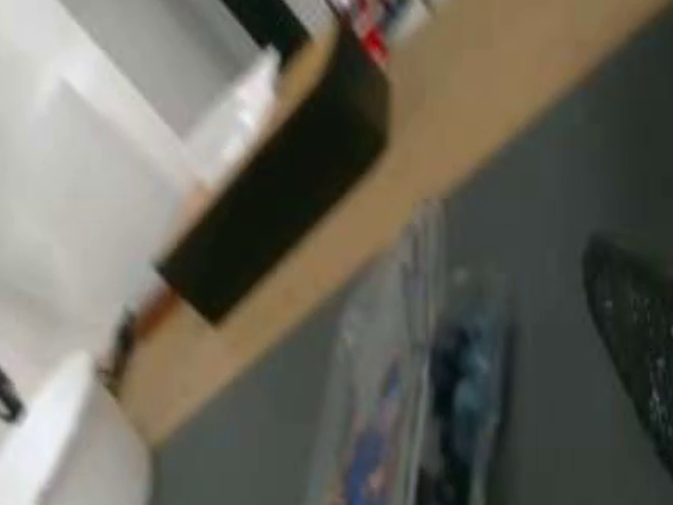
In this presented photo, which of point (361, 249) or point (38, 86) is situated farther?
point (38, 86)

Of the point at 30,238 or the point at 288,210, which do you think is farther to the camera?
the point at 30,238

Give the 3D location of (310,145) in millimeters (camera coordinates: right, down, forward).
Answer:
(-24, -66, 625)

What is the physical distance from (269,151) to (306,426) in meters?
0.204

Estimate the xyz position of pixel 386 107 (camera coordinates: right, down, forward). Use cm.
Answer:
(4.1, -9.4, 66.4)

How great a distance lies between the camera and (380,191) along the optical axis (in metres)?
0.602

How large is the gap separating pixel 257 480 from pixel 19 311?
0.601 meters

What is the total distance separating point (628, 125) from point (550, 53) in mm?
109

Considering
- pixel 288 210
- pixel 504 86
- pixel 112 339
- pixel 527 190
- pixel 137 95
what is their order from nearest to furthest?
pixel 527 190, pixel 504 86, pixel 288 210, pixel 137 95, pixel 112 339

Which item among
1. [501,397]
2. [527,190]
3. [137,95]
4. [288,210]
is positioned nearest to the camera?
[501,397]

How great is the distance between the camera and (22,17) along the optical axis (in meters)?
0.768

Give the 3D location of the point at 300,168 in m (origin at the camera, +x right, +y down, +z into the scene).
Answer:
(-0.032, -0.053, 0.636)

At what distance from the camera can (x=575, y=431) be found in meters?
0.331

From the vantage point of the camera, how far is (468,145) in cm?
53.0

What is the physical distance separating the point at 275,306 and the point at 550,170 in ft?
0.895

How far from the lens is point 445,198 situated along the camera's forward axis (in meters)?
0.513

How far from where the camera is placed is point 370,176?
628mm

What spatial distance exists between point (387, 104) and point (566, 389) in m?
0.355

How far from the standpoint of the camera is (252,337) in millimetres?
640

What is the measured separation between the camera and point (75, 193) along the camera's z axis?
0.833 metres

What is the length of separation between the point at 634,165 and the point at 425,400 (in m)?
0.132

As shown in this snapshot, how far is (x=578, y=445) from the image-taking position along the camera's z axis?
326mm

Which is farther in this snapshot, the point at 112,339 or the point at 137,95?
the point at 112,339
